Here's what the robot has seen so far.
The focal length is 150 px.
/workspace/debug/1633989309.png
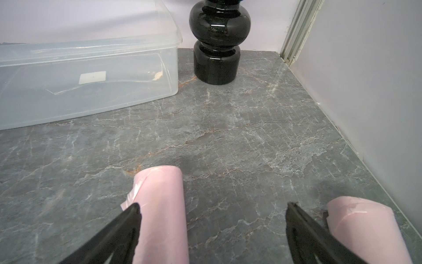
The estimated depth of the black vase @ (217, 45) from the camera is 239 mm.
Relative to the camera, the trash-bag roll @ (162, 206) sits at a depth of 119 mm.
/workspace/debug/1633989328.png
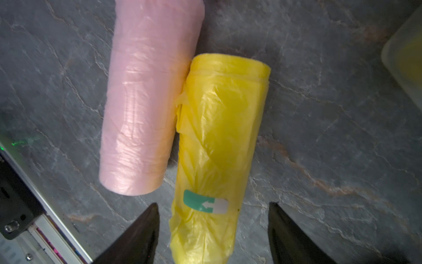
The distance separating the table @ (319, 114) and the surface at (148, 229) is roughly 140 mm.
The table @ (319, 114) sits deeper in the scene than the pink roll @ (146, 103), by 24 mm.
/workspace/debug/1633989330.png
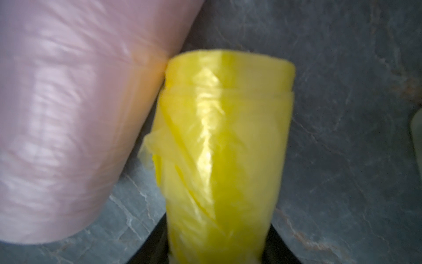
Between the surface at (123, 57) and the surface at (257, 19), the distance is 67 mm.
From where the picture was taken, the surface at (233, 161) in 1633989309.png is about 194 mm away.
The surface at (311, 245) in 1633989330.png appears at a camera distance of 110 mm.
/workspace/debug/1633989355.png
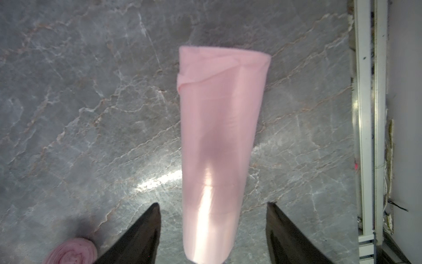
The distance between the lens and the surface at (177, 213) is 149 mm.
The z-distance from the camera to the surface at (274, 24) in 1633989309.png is 387 mm.
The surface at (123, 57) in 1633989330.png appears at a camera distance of 46 mm.
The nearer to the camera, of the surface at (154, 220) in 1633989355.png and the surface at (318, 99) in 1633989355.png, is the surface at (154, 220) in 1633989355.png.
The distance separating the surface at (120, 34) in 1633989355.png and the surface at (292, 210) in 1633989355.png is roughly 197 mm.
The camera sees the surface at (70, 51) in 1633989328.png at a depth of 145 mm.
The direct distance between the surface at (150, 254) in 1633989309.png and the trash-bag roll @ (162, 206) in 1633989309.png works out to 29 mm.
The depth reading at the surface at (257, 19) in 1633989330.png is 76 mm.
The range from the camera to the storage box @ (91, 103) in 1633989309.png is 207 mm.
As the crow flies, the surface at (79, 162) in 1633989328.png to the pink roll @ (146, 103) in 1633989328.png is 137 mm.
